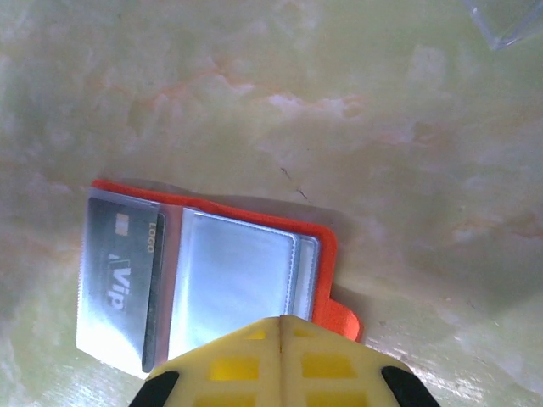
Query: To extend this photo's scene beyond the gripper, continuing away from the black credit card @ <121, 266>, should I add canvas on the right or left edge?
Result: right
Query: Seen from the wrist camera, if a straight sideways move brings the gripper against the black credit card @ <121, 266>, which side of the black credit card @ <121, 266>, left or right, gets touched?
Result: right
